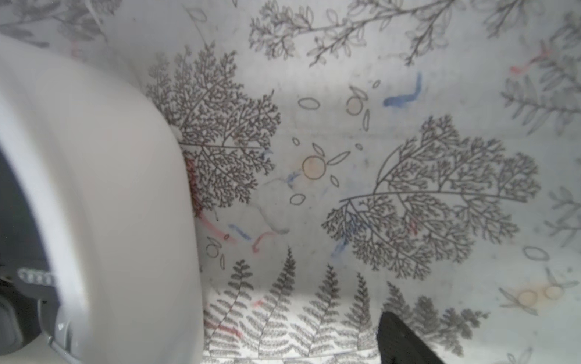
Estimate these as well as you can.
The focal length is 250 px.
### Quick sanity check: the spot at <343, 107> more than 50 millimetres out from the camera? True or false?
True.

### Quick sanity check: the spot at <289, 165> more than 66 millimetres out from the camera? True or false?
True.

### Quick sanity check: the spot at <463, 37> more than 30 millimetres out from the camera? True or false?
True.

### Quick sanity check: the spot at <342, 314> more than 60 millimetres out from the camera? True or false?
True.

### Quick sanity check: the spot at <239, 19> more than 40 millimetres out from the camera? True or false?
True.

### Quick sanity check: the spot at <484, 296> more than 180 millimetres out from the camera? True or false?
False.

